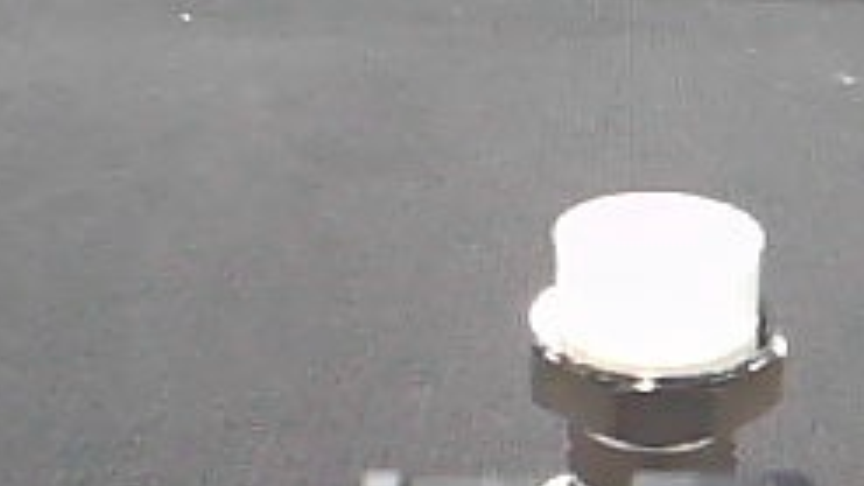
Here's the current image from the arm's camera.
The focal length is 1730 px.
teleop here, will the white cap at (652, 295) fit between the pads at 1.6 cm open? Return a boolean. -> False
